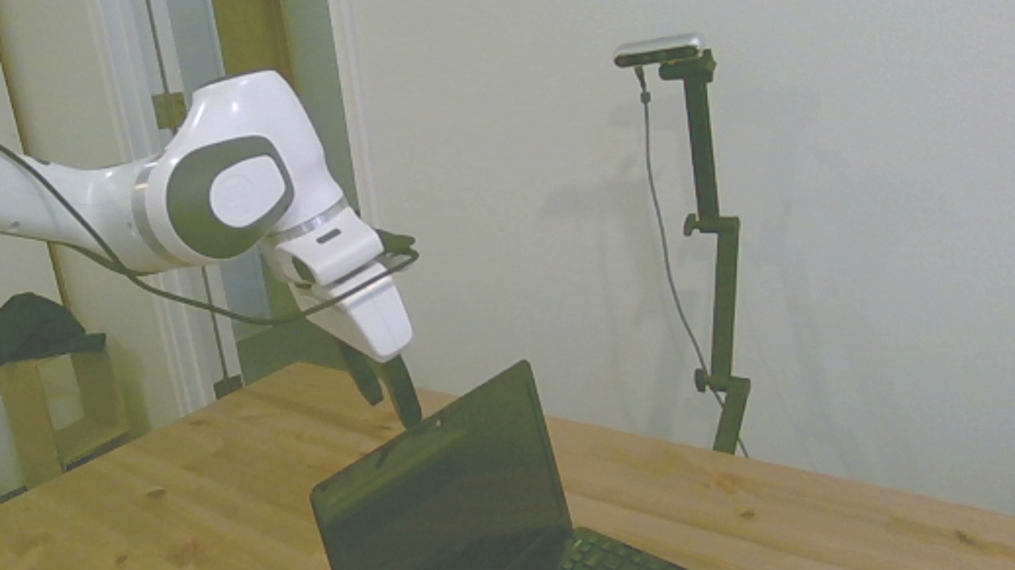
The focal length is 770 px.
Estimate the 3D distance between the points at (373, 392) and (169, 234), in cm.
30.5
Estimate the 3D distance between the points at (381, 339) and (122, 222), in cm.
22.4
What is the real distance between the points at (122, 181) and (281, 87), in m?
0.148
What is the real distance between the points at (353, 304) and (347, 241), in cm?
5.3
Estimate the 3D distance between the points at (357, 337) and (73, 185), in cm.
26.1
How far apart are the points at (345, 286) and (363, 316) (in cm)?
2.8
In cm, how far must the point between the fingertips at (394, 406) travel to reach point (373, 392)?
4.1
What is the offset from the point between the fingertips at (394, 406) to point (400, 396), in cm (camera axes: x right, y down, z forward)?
0.7, -1.9, -6.0
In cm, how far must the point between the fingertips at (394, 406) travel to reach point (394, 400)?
6.4
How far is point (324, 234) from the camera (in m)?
0.652
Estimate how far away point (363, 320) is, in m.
0.626
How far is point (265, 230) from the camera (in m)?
0.601
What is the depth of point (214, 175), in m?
0.564
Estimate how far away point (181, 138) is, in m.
0.597
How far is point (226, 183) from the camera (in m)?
0.571
